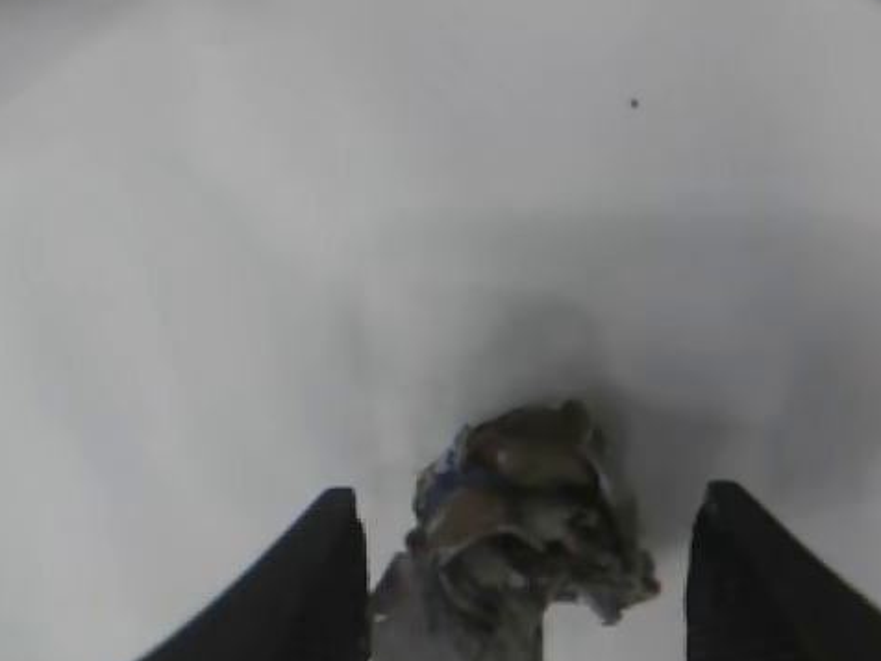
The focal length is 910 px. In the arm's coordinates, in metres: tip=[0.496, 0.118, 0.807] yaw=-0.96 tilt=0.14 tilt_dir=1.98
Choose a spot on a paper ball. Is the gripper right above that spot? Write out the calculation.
Paper ball: pixel (511, 580)
Spot straight below the gripper: (522, 510)
Offset right in the image ≈ 0.000 m
Offset up in the image ≈ -0.002 m
Image right, in the arm's axes = (cos(yaw), sin(yaw)) = (cos(-0.96), sin(-0.96)) = (0.574, -0.819)
Image up, in the arm's axes = (-sin(yaw), cos(yaw)) = (0.819, 0.574)
Move = offset right · image right + offset up · image up = 0.000 · (0.574, -0.819) + (-0.002) · (0.819, 0.574) = (-0.002, -0.001) m
Goal = tip + move = (0.496, 0.118) + (-0.002, -0.001) = (0.494, 0.117) m
Length of the move = √((-0.002)² + (-0.001)²) = 0.002 m
Lined up (within 0.02 m)? 0.002 < 0.02, so yes
